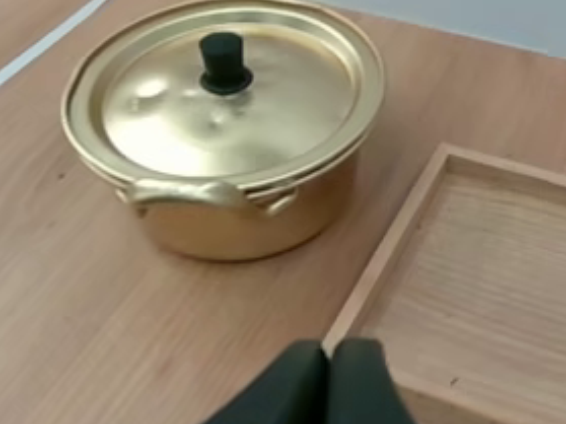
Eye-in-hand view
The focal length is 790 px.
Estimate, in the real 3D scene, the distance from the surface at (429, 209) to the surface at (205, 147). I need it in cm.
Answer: 13.0 cm
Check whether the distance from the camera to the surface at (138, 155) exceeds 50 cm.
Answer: no
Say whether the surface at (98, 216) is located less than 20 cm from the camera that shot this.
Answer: no
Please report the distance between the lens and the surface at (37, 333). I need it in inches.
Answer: 16.8 in
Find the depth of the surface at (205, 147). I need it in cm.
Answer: 40.2 cm
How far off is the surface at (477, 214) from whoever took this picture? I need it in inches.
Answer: 17.2 in
